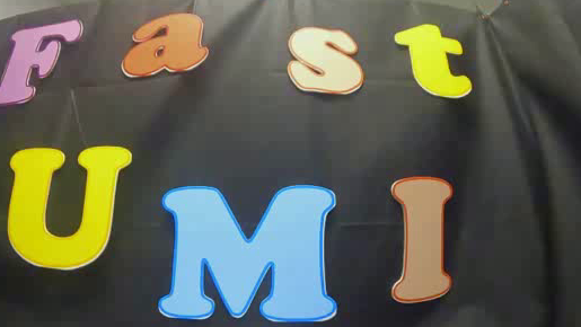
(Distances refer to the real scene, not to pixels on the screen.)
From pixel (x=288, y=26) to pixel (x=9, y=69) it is 80.0 cm.
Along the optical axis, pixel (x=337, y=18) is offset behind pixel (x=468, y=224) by 22.0 cm.
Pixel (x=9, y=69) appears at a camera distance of 80.6 cm.
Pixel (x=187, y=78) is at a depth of 83.6 cm.
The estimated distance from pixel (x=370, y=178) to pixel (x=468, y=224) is 26.1 cm.
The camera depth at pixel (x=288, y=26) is 93.8 cm.
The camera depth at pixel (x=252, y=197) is 72.1 cm.
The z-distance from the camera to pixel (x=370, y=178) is 76.4 cm.
